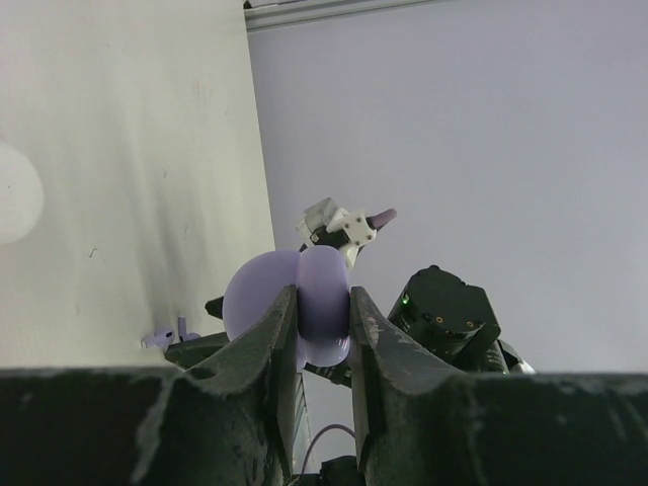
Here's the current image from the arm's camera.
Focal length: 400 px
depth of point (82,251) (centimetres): 24.0
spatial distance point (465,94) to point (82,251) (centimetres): 71.6
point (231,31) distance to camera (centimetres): 61.3
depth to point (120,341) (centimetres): 26.7
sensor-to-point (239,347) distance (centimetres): 9.0
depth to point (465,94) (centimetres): 75.2
